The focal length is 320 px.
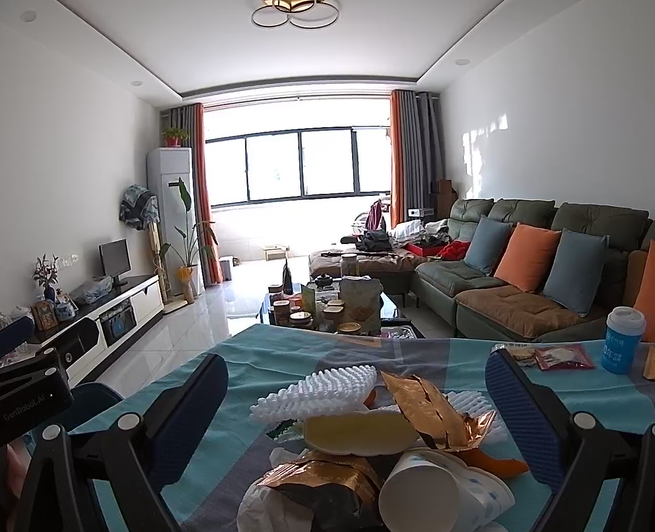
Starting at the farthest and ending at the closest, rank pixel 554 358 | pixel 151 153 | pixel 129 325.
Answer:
pixel 151 153 > pixel 129 325 > pixel 554 358

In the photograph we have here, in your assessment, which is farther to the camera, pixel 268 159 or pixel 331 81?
pixel 268 159

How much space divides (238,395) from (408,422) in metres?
0.224

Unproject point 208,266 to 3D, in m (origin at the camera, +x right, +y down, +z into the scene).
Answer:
(-1.488, -0.001, 3.762)

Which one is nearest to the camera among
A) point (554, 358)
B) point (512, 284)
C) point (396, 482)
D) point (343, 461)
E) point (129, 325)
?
point (396, 482)

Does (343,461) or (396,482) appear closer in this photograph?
(396,482)

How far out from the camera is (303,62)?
2.816 metres

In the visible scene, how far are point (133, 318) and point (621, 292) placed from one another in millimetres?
3214

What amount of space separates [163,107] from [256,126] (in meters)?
1.726

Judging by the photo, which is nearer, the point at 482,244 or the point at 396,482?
the point at 396,482

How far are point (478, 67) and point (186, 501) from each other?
365.1 cm

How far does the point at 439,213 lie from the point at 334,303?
275.7cm

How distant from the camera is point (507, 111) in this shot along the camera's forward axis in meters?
2.243

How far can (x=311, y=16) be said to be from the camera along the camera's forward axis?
1.858 m

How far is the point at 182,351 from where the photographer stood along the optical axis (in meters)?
2.097

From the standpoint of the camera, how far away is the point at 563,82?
1451 millimetres

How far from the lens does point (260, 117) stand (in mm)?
4398

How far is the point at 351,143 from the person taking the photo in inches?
197.06

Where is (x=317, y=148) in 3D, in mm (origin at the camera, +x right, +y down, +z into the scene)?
(-195, -1949, 5044)

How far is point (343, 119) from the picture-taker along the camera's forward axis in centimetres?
471.7

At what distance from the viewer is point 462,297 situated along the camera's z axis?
5.359 ft

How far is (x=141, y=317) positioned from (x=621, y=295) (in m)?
3.296

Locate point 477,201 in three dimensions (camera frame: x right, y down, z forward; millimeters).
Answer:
(1384, -601, 2668)
